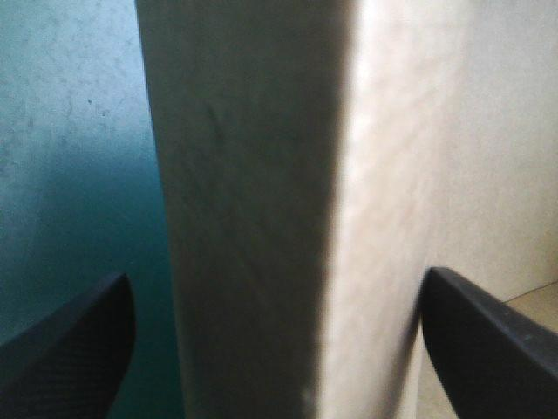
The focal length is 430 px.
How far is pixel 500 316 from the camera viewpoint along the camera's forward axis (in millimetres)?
90

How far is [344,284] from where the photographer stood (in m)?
0.064

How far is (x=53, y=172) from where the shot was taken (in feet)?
0.789

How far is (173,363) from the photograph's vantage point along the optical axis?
0.266 metres

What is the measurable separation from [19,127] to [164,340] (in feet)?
0.481

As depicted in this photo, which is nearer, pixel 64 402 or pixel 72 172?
pixel 64 402

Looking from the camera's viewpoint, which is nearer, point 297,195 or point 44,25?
point 297,195

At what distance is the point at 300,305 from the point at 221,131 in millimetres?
31

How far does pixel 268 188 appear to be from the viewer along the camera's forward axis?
65 millimetres

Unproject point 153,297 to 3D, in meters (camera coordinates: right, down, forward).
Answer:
(-0.074, 0.066, 0.263)

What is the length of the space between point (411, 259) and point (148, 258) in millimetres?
200

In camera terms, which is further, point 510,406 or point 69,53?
point 69,53

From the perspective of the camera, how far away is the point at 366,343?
80 millimetres

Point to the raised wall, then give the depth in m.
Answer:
[252, 175], 0.068 m

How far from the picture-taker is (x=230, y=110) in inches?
2.68

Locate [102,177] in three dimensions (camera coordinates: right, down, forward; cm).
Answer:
(-10.1, -0.6, 25.4)

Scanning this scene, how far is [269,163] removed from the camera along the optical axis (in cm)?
6.4
